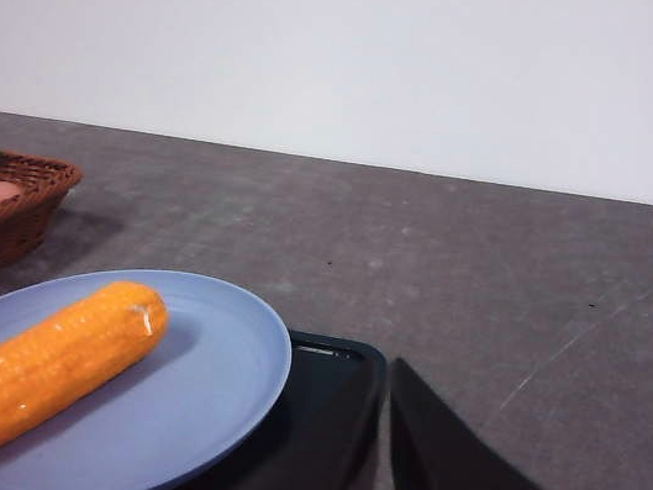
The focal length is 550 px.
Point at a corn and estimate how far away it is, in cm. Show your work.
Position in the image: (62, 361)
Opposite edges: (39, 324), (81, 397)
Size in pixels = sqrt((81 - 39)**2 + (397 - 324)**2) = 84 px
Actual size ~ 4.3 cm
Depth = focal length * actual size / size in pixels = 550 * 4.3 / 84 = 28.2 cm
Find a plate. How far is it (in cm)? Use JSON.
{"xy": [210, 410], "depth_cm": 30.5}
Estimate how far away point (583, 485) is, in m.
0.29
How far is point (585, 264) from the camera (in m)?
0.54
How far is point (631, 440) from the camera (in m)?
0.33
